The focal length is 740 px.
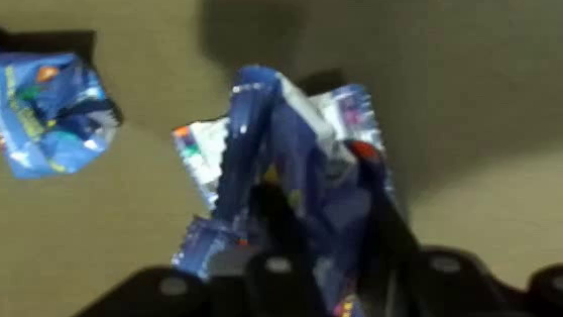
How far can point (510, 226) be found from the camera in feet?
0.870

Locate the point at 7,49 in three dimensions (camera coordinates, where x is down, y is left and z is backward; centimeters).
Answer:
(-4.2, 10.5, -27.4)

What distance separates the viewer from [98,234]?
325mm

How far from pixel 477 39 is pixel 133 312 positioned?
15.3 centimetres

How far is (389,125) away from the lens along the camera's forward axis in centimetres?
25.4

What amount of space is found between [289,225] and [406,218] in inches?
5.18

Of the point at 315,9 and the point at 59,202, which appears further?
the point at 59,202

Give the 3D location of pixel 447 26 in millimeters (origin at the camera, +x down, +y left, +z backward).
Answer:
(-39, -48, -228)

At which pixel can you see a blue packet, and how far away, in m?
[282,148], 0.167 m

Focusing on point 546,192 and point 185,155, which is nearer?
point 546,192

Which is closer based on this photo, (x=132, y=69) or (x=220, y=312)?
(x=220, y=312)

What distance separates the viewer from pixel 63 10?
0.850 feet

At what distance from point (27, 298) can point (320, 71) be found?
213mm

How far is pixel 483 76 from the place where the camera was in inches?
9.25

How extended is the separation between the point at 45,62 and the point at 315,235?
15.0 cm

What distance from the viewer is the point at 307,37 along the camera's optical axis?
0.794 feet

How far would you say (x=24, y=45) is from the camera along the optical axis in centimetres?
27.3

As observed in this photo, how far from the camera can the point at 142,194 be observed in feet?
0.993
